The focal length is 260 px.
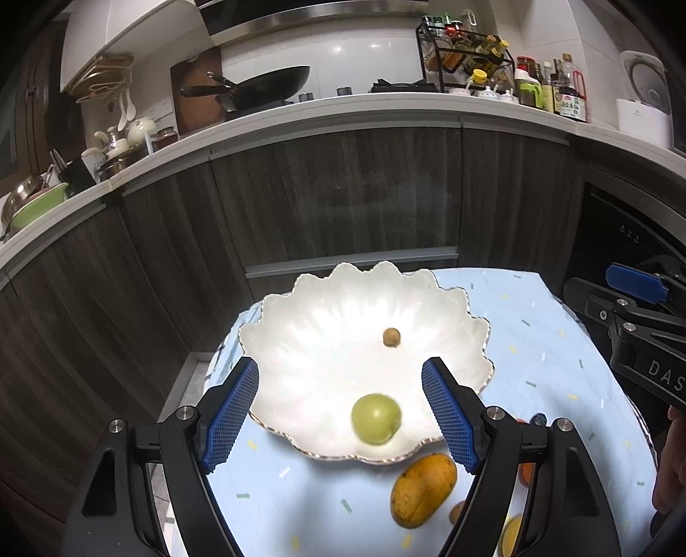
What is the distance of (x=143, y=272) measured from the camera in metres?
0.706

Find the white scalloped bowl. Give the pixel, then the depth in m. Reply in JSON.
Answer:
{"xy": [325, 317], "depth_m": 0.377}

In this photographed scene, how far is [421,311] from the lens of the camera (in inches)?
13.83

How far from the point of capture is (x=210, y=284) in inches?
28.97

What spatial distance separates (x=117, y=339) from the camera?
1.845 feet

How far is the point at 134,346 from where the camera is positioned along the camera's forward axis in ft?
2.079

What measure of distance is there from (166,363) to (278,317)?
73.6 cm

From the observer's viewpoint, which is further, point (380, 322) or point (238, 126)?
point (238, 126)

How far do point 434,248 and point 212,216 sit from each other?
1.905 ft

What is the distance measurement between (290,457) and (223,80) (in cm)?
86.6

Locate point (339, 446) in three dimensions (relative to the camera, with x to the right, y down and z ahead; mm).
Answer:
(0, 146, 218)

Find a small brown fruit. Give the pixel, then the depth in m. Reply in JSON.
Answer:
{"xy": [391, 338], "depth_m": 0.332}

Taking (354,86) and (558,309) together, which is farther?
(354,86)

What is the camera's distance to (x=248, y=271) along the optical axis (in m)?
0.703

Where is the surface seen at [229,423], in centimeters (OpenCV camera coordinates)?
(-3.8, 4.5, 7.7)

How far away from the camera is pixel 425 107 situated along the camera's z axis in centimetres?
42.7

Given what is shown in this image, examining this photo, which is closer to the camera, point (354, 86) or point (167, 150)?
point (167, 150)

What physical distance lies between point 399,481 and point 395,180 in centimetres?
56.0

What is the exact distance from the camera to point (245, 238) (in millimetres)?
645

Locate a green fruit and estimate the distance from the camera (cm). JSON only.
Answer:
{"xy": [376, 419], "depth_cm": 21.6}

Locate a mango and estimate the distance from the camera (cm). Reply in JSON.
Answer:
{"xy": [422, 489], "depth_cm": 16.5}

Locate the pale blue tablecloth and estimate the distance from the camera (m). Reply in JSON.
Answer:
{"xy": [553, 342], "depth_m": 0.281}
